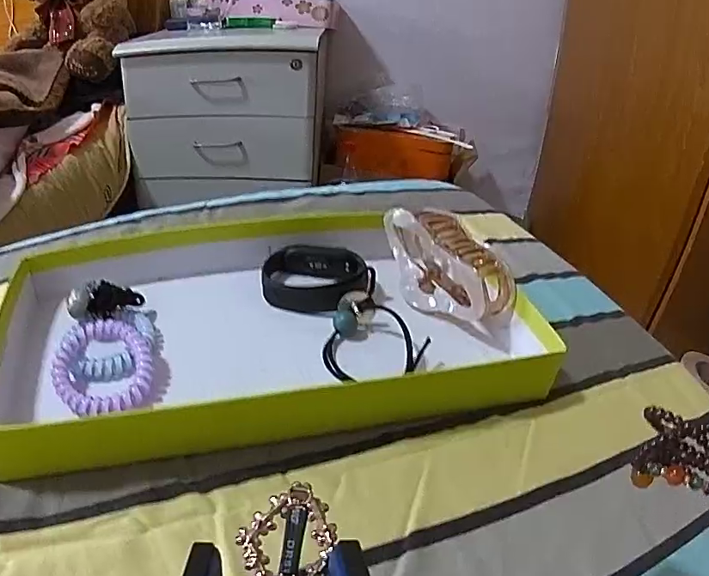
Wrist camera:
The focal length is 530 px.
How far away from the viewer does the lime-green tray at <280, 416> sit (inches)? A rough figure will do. 8 in
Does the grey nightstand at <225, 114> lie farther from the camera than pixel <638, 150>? yes
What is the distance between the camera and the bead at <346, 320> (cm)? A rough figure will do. 28 cm
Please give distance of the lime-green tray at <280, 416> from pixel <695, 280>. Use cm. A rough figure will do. 81 cm
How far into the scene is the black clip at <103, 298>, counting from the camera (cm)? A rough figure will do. 26 cm
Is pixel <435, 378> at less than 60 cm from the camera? yes
